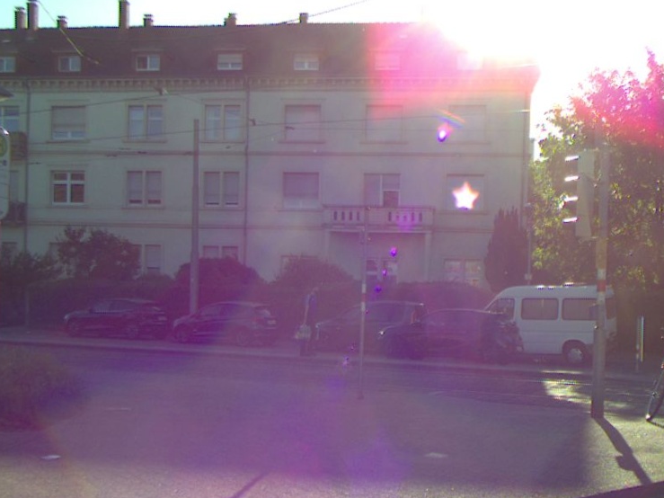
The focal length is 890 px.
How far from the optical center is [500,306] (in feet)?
76.7

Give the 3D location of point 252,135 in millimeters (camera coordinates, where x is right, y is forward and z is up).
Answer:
(-4220, 48786, 5837)

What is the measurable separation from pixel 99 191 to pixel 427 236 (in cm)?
1845

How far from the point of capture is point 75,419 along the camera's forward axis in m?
9.47

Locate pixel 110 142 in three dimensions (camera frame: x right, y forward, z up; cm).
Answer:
(-1215, 5008, 557)

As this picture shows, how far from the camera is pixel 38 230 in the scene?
50.5m

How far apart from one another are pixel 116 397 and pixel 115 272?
28614 millimetres

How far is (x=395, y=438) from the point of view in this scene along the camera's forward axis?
8.85 meters

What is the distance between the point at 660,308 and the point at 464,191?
21432mm

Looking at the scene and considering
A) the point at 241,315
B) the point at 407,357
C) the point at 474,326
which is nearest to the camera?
the point at 407,357

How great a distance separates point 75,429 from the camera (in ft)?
29.3

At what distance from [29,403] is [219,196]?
39473mm

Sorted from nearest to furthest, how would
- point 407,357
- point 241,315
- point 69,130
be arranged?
point 407,357 → point 241,315 → point 69,130

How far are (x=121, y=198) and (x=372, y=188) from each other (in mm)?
13871

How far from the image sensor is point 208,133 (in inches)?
1962

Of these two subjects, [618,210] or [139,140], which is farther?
[139,140]

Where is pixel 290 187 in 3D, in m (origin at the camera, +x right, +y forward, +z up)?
(-2.18, 48.55, 3.17)

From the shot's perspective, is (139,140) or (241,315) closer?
(241,315)

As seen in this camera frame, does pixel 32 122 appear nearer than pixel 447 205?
No

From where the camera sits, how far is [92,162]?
50.2 metres

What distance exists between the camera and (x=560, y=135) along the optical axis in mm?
32834

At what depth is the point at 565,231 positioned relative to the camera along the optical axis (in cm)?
3190

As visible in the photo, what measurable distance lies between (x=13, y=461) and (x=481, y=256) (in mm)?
40804
